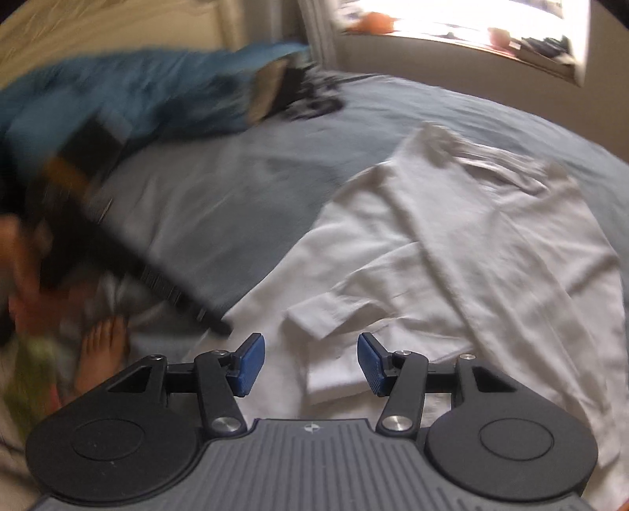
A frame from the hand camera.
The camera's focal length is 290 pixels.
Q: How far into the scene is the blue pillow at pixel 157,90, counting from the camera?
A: Looks like 0.641 m.
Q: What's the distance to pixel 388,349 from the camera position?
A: Close to 0.228 m.
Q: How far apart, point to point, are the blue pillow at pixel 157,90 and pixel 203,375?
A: Just about 0.886 m.
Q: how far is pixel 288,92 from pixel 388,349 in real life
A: 0.682 m
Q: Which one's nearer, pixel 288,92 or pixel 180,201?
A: Pixel 180,201 is in front.
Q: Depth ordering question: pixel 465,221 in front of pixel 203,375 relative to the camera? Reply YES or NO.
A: NO
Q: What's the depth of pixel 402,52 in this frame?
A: Around 1.244 m.
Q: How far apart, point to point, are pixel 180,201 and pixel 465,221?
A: Around 0.410 m, point to point.
